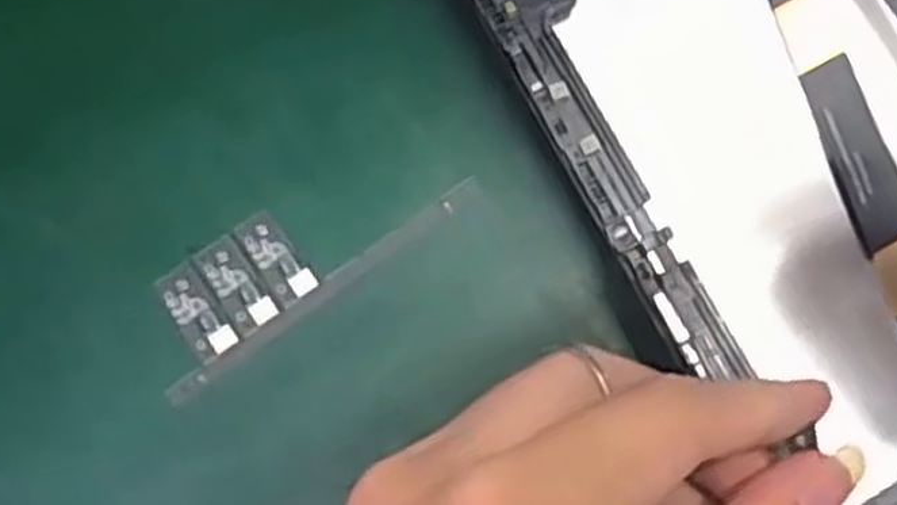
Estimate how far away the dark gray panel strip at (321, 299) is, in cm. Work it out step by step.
Endpoints: (170, 400), (477, 186)
Physical span ≈ 9.6 cm
Apparent span = sqrt((477 - 170)^2 + (400 - 186)^2) = 374 px
Focal length ≈ 1040 px
Depth = focal length * physical span / apparent span = 1040 * 9.6 / 374 = 26.7 cm
